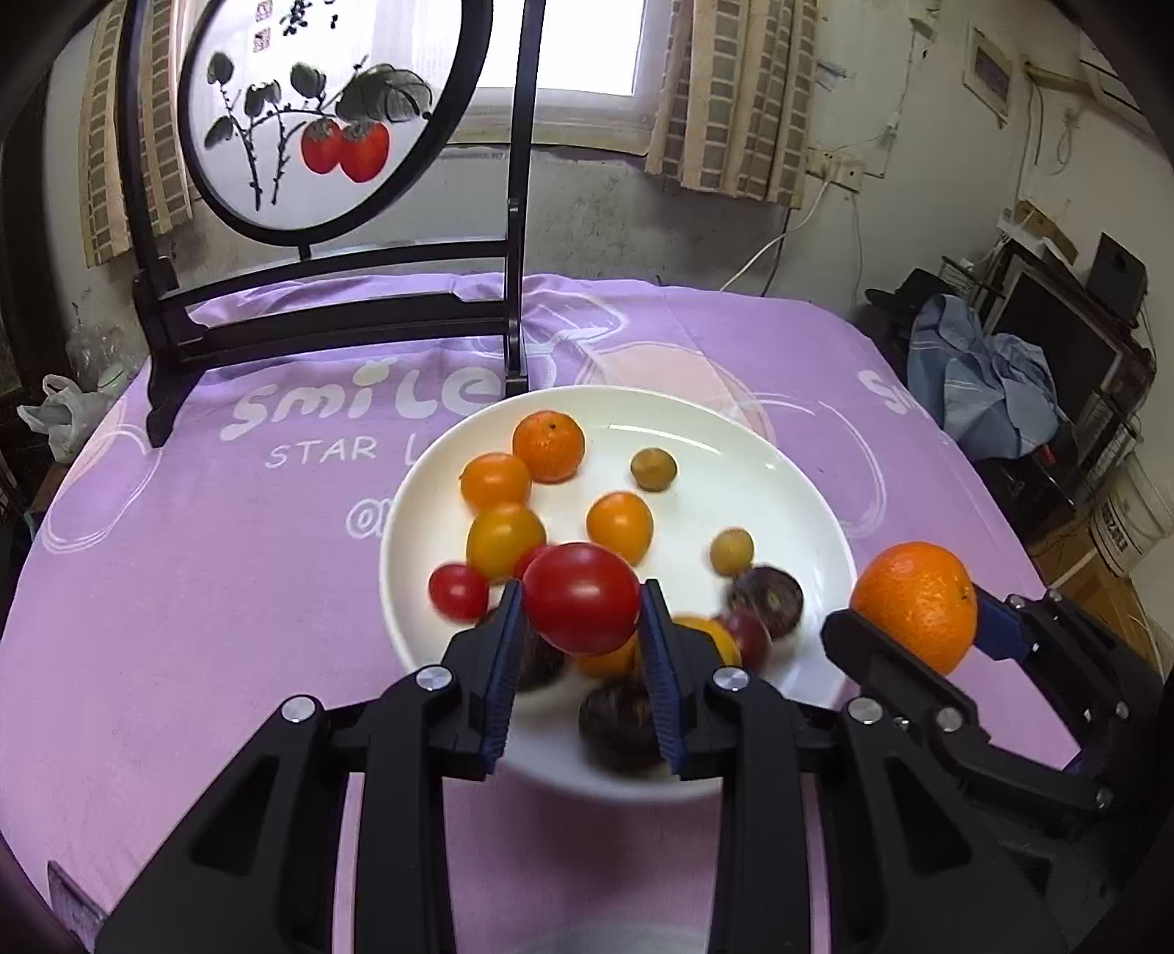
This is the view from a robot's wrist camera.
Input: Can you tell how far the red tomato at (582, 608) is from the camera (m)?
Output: Somewhere near 0.103 metres.
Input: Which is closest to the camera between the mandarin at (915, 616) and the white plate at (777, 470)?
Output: The mandarin is in front.
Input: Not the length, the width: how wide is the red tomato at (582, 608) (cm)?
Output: Just about 2.9 centimetres.
